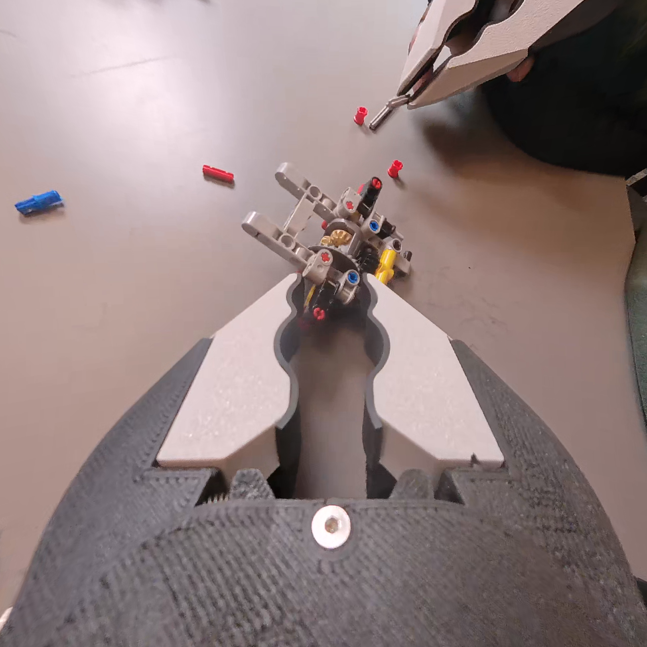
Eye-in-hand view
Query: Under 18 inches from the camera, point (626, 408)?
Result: yes
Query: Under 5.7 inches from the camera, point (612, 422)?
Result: no
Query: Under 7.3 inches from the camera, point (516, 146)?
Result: no
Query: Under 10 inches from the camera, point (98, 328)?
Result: yes
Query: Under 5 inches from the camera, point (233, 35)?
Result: no
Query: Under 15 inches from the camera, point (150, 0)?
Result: yes
